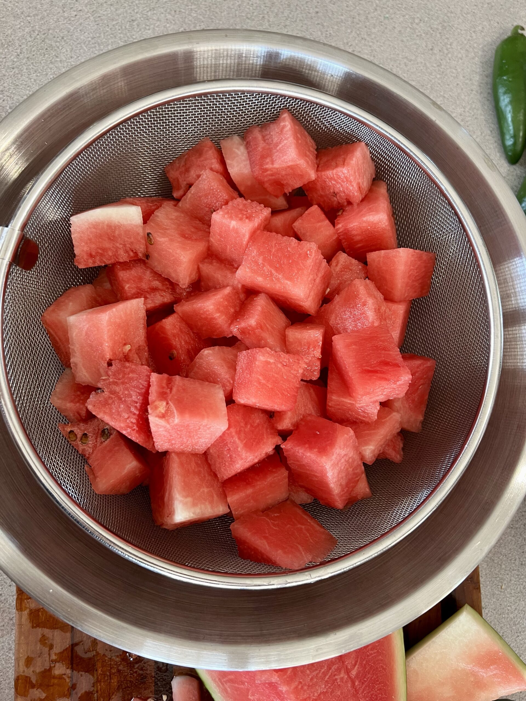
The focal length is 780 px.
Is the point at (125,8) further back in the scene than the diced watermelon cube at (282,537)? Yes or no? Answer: Yes
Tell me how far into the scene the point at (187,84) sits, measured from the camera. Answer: Somewhere near 33.9 centimetres.
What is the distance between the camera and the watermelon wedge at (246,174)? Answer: It's 35.0 centimetres away.
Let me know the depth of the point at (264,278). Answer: 32.7 centimetres, roughly.
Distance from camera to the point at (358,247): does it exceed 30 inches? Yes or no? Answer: No
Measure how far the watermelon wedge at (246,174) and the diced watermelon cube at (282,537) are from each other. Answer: I'd say 16.0 centimetres.
